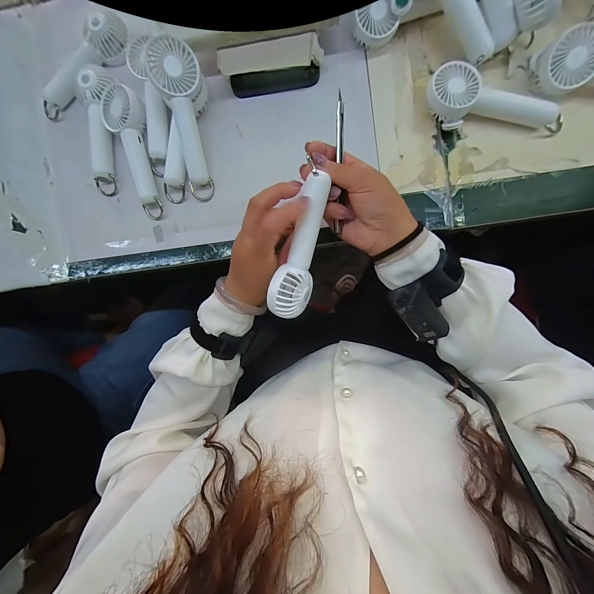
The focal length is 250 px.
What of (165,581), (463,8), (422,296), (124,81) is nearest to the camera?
(165,581)

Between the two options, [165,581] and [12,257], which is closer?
[165,581]

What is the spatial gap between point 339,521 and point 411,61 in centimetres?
48.4

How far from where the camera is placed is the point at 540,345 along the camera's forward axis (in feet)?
0.856

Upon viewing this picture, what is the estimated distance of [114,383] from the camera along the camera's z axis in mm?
544

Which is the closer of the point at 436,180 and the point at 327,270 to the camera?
the point at 436,180

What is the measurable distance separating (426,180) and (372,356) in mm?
235

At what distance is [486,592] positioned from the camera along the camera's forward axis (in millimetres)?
120

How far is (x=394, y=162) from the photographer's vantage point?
0.326m

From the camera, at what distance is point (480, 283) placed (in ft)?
0.815

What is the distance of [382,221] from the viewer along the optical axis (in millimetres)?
246

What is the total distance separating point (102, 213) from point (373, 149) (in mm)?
386

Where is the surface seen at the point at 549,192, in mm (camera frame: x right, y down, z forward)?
(309, -128, 310)

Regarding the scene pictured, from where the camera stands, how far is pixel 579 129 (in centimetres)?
30.5

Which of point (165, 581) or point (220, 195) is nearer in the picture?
point (165, 581)

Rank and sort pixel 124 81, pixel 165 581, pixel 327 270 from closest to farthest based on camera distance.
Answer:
pixel 165 581
pixel 124 81
pixel 327 270

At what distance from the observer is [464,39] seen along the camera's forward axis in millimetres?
292

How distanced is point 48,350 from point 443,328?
2.754ft

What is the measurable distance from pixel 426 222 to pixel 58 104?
53.2 cm

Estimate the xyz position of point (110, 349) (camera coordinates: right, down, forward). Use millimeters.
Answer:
(-416, 117, 565)

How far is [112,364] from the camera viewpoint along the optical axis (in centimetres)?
55.4

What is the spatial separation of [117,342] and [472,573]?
0.662 m

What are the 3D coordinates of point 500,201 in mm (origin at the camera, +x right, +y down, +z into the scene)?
(254, -119, 316)
